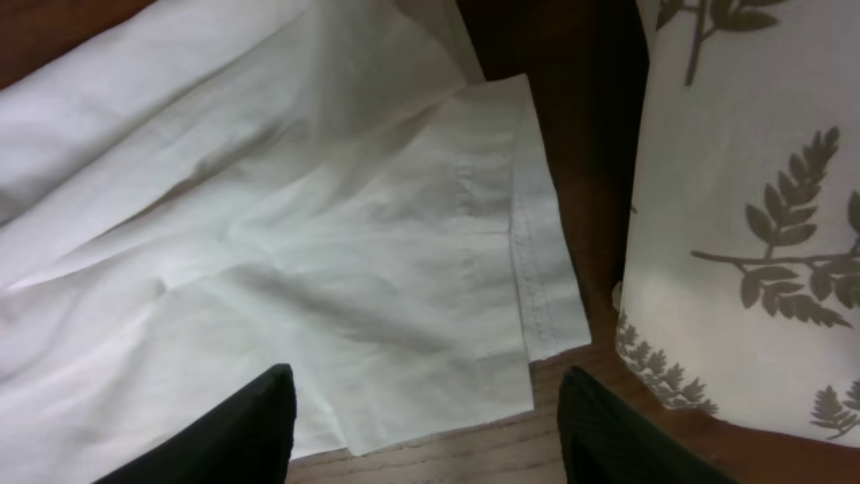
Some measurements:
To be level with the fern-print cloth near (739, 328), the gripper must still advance three centimetres.
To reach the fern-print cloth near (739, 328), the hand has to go right.
